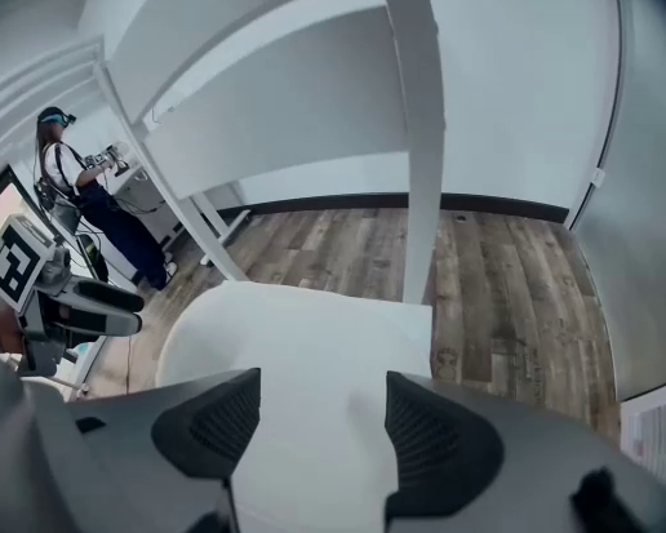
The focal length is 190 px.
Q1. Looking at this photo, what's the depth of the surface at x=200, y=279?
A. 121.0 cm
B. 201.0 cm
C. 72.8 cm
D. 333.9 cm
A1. A. 121.0 cm

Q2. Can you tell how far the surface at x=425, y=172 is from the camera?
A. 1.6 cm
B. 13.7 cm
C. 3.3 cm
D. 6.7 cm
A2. B. 13.7 cm

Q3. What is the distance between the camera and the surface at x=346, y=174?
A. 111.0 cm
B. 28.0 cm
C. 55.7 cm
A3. A. 111.0 cm

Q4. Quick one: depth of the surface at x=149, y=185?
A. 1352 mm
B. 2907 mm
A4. A. 1352 mm

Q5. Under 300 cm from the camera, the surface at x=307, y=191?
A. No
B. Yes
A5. B. Yes

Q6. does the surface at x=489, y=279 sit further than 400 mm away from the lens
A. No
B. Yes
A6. B. Yes

